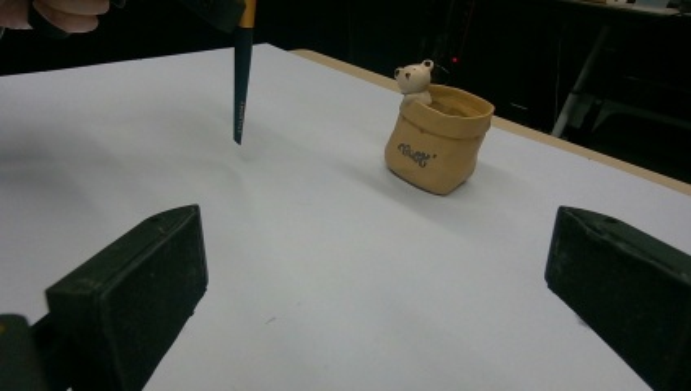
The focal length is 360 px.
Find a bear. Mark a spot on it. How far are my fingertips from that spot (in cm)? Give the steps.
Where the fingertips would meet: at (372, 215), depth ≈ 11.2 cm
Bear: at (413, 75), depth ≈ 28.8 cm
Forward = object depth - fingertip depth = 28.8 - 11.2 = 17.6 cm
Right of the fingertips ≈ 4.7 cm
Down from the fingertips ≈ -10.4 cm
Distance = sqrt(forward^2 + right^2 + down^2) = sqrt(17.6^2 + 4.7^2 + (-10.4)^2) = 21.0 cm
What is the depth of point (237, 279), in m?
0.227
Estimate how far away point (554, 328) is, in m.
0.214
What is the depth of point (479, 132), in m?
0.290
